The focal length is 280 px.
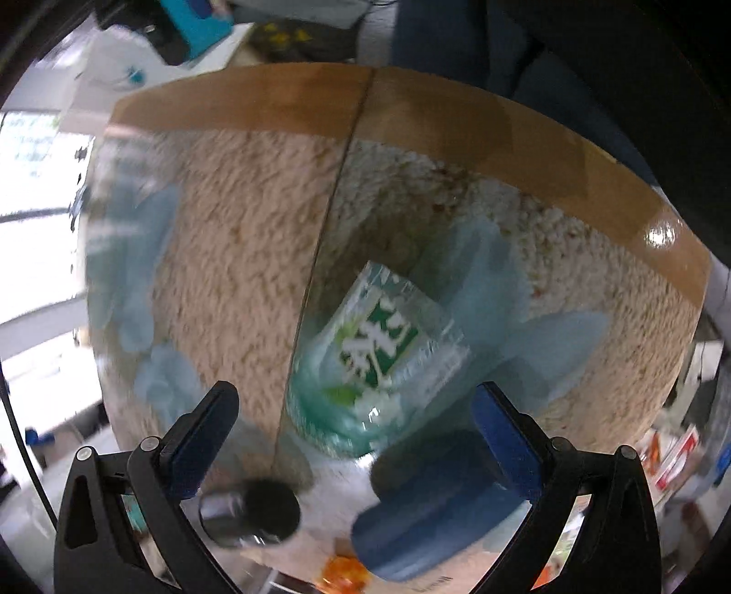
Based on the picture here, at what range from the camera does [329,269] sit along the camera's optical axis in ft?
0.517

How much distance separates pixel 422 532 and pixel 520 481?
100 mm

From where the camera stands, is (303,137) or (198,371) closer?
(303,137)

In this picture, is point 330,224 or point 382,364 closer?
point 382,364

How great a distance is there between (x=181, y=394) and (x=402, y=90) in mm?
297

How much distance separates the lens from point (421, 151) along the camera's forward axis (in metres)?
0.132

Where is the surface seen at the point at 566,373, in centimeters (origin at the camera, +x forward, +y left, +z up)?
(14.0, -13.3, -4.5)

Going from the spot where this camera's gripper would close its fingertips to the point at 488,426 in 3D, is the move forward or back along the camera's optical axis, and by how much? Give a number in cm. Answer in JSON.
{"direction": "back", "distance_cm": 3.8}

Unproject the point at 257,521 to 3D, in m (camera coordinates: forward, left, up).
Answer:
(0.160, 0.080, -0.171)

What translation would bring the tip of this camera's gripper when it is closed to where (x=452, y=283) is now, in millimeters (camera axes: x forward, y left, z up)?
(15, -50, 46)

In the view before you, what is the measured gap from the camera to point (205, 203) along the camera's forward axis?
0.545 ft

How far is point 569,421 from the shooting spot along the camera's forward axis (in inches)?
5.73

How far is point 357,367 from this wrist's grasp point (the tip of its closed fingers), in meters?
0.024

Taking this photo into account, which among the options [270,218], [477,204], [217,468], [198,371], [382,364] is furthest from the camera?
[217,468]

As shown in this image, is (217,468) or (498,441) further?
(217,468)

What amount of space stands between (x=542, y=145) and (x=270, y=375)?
0.227 metres

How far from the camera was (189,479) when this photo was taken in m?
0.062

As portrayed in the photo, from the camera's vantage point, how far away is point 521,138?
0.118 meters

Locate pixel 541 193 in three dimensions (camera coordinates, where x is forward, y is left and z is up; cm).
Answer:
(12.3, -10.0, 6.1)

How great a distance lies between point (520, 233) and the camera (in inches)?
5.15

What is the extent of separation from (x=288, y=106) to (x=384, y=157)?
73mm

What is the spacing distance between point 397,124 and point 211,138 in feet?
0.426

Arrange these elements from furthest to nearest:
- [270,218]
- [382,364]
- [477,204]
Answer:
[270,218] → [477,204] → [382,364]

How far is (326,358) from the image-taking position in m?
0.114

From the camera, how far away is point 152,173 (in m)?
0.172

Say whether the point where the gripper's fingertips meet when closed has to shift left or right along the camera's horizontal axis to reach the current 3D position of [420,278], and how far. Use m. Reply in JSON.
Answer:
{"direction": "right", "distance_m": 0.033}

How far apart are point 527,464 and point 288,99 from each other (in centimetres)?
21.4
